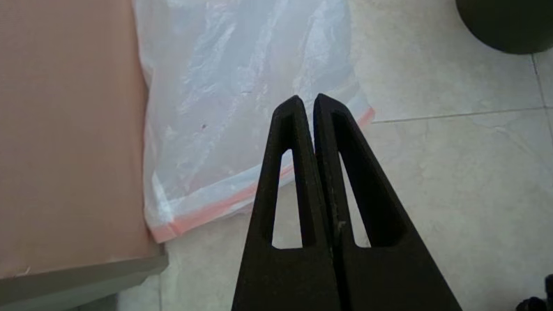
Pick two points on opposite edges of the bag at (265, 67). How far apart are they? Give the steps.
Actual span ≈ 26.9 cm
Edges: (144, 75), (350, 63)
Apparent span = √((350 − 144)² + (75 − 63)²) = 206 px
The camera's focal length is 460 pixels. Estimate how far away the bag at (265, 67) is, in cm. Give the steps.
Distance = focal length × actual span ÷ apparent span = 460 × 26.9 ÷ 206 = 60.1 cm
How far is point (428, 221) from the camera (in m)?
0.67
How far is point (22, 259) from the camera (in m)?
0.31
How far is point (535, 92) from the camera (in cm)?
71.8
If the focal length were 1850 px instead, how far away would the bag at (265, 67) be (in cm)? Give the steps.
Distance = focal length × actual span ÷ apparent span = 1850 × 26.9 ÷ 206 = 241.6 cm
